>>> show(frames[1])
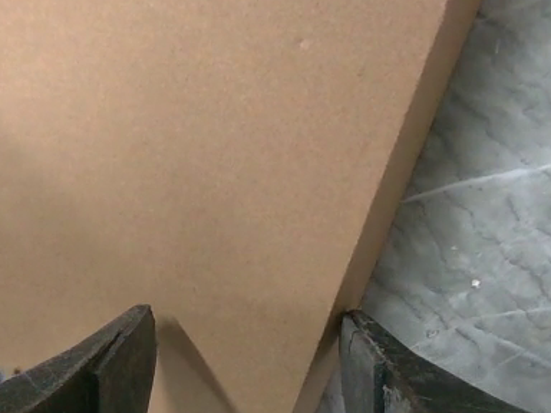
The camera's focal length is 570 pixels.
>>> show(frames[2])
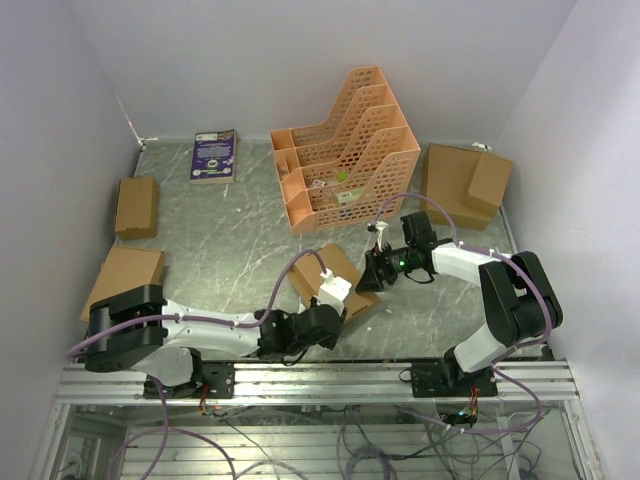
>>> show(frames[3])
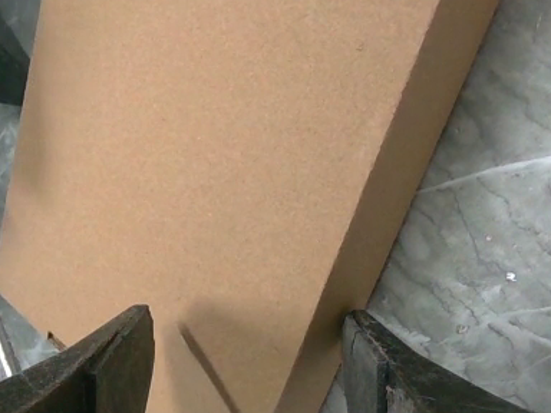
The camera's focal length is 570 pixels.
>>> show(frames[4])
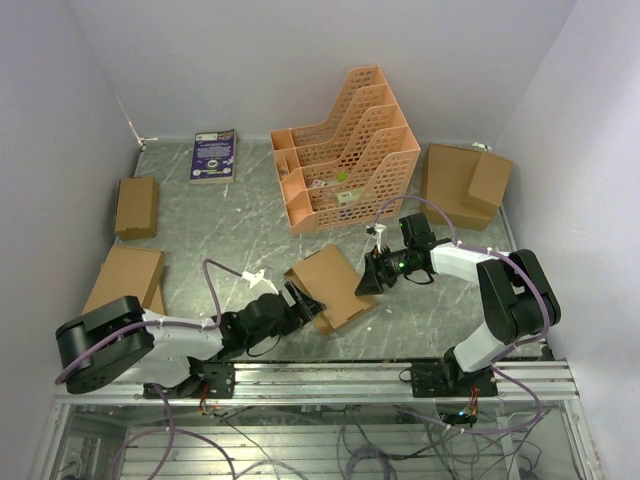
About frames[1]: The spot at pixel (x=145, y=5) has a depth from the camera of 156 mm.
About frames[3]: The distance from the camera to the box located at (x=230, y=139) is 142 mm.
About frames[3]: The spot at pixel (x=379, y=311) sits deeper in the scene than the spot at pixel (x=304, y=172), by 25 mm.
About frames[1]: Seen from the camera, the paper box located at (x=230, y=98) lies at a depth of 144 mm.
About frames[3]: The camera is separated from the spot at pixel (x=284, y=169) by 133 mm.
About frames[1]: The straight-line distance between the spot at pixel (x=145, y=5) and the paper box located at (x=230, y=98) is 38 mm.
